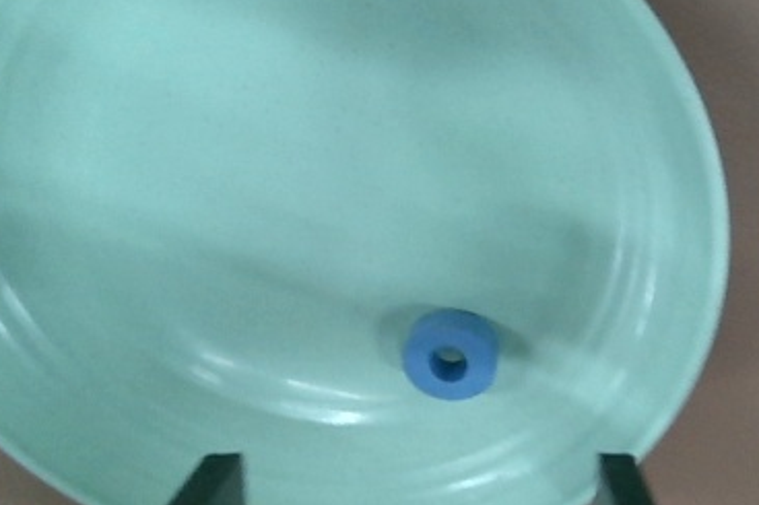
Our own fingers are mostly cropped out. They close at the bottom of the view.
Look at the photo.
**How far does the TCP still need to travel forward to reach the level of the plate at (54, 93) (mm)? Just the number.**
31

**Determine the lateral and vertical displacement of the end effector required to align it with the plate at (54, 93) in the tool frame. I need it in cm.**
left by 8.8 and up by 8.1

